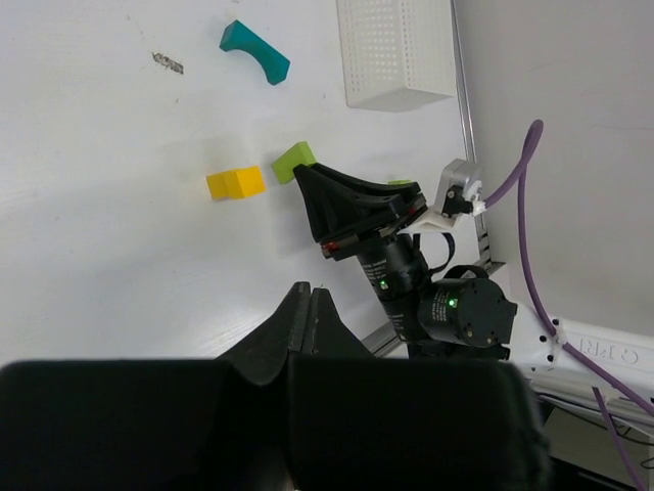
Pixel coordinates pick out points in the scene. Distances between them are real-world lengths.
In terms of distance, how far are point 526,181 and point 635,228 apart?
0.20 m

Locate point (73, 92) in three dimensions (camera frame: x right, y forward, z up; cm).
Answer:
(-21.4, 33.5, 13.2)

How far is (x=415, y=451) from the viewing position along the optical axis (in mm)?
29

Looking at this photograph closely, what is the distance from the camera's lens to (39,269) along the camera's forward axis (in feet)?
1.05

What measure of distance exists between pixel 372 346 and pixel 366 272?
0.24 meters

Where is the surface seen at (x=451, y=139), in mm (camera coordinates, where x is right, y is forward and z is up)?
(230, 741, 203)

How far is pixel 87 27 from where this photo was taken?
1.119 ft

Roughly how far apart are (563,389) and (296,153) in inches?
30.90

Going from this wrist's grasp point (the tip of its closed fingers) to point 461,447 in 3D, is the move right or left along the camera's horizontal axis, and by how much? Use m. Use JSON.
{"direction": "right", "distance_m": 0.016}

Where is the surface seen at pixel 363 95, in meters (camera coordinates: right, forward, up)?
(0.048, 0.532, 0.204)

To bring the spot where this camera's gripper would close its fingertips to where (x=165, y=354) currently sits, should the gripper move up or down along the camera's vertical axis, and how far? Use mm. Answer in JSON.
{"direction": "down", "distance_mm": 86}

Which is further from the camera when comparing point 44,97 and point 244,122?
point 244,122

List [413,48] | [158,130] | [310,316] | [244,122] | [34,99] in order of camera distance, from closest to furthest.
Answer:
1. [310,316]
2. [34,99]
3. [158,130]
4. [244,122]
5. [413,48]

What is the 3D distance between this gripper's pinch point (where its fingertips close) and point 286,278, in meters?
0.34

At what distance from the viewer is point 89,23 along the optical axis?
1.123 feet

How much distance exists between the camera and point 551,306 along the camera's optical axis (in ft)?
2.78

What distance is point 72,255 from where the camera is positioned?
336mm

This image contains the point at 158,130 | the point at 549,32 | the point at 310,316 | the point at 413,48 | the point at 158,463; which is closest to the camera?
the point at 158,463

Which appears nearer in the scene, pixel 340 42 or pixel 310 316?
pixel 310 316

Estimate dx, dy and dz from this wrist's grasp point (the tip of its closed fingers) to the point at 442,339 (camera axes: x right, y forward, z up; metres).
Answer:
(0.107, 0.200, -0.062)

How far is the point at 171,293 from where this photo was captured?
1.295 ft

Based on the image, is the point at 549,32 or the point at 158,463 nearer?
the point at 158,463

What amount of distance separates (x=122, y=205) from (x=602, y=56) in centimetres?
75.6

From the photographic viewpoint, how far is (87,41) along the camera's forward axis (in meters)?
0.34

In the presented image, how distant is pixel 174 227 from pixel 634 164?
73.2 centimetres

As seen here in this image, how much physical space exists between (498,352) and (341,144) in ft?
1.07

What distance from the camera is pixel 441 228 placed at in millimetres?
337
